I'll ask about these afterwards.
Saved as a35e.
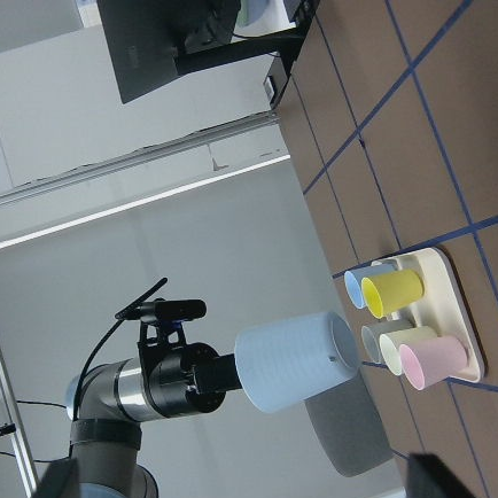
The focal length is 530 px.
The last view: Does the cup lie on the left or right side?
right
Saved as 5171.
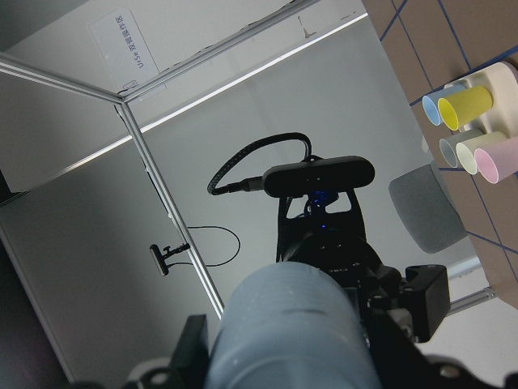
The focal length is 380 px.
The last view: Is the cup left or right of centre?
right
